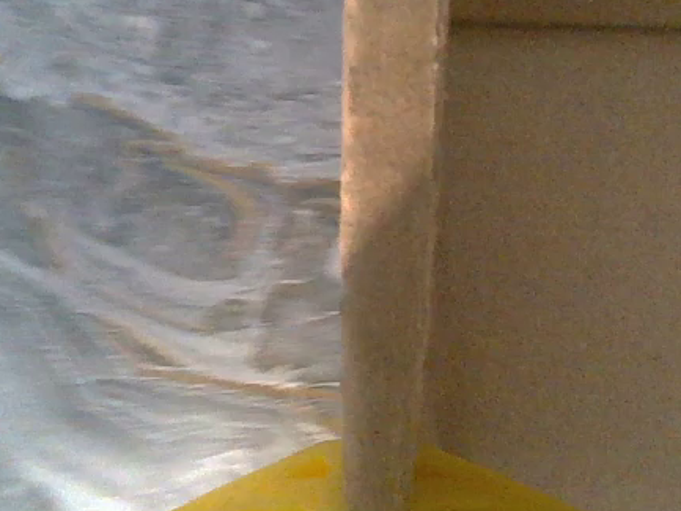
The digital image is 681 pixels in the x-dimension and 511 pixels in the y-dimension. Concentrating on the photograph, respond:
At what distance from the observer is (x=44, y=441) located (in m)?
0.126

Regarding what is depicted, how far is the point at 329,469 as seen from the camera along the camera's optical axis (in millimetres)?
81

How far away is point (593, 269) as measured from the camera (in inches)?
4.61

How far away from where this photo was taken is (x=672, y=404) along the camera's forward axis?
0.118m

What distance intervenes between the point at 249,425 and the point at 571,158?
8.2 centimetres

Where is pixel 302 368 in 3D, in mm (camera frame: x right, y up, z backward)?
(-7, -22, -123)

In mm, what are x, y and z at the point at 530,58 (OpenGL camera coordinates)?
(36, 37, -115)

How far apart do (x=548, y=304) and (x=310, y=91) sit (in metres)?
0.062

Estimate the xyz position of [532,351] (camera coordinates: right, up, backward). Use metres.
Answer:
(0.037, -0.019, -0.119)

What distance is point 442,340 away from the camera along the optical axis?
0.120m

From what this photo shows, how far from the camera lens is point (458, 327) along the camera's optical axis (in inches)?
4.70

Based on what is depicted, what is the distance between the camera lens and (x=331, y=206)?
121 mm

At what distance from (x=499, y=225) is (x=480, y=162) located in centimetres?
1.3

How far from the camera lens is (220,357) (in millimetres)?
123

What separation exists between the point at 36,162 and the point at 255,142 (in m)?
0.044

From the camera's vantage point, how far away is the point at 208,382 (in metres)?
0.124

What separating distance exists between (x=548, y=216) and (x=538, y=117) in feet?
0.062
